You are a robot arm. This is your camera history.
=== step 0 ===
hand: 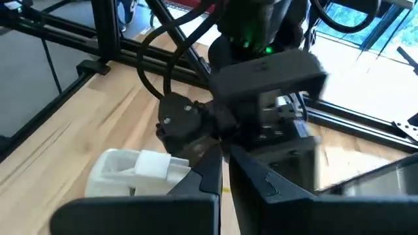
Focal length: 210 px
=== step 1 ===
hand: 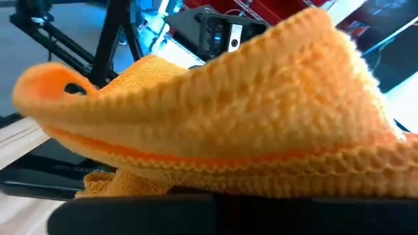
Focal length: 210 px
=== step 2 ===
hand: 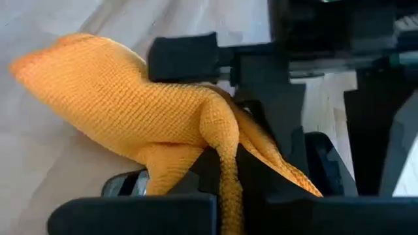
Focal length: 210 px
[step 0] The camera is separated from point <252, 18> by 16.3 cm.
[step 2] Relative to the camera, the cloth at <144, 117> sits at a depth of 10.4 cm.
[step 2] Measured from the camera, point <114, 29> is 18.4 cm away.
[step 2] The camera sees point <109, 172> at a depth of 12.5 cm.
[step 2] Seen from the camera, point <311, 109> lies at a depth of 17.8 cm.
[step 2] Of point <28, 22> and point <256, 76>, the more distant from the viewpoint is point <28, 22>.
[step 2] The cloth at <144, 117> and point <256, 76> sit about 6.0 cm from each other.
